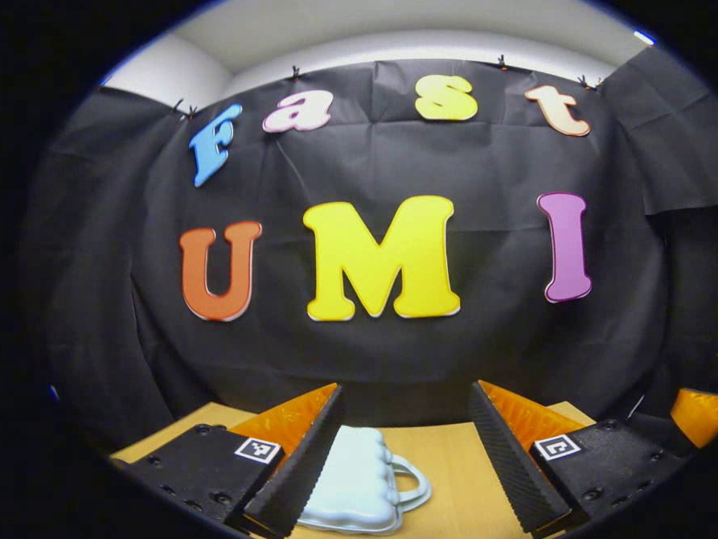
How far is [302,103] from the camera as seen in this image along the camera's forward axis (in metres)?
0.69

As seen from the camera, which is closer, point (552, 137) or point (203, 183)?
point (552, 137)

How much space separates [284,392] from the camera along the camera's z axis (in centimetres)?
58.7

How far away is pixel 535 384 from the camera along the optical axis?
0.48 metres

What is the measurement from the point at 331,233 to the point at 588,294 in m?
0.68

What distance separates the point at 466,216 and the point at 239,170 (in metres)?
0.67

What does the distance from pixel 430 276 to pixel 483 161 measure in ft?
1.23

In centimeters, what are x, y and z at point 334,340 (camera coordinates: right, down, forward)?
(-6.2, 18.4, 57.3)

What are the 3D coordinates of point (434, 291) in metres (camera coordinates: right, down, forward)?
(0.164, 0.055, 0.541)

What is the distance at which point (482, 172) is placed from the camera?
55.5cm

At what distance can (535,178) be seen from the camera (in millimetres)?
522

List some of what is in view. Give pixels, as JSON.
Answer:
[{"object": "counter", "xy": [453, 499]}]

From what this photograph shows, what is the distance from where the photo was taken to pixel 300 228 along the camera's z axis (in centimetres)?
61.7

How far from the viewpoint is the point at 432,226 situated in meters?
0.56

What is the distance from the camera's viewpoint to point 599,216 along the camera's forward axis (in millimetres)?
471

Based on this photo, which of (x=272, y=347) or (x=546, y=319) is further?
(x=272, y=347)

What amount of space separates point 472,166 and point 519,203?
0.536 ft
